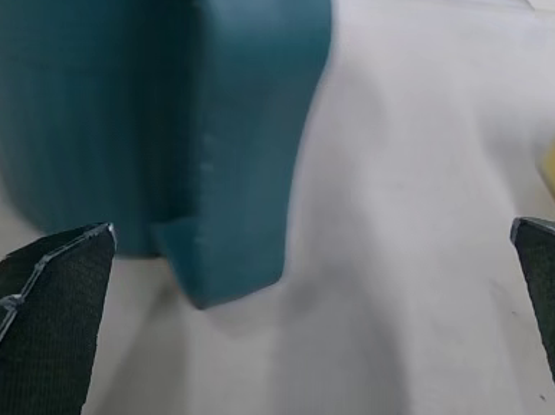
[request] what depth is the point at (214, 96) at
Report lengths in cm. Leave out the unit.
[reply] 7.7
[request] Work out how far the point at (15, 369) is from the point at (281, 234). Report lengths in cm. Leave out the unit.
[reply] 6.0
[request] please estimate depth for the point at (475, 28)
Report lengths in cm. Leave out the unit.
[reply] 24.8
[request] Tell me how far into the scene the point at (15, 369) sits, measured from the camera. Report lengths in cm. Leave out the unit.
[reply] 6.3
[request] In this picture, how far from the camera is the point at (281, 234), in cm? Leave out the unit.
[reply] 11.3
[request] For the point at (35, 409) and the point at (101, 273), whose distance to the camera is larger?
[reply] point at (101, 273)
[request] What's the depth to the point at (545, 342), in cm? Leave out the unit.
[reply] 9.3
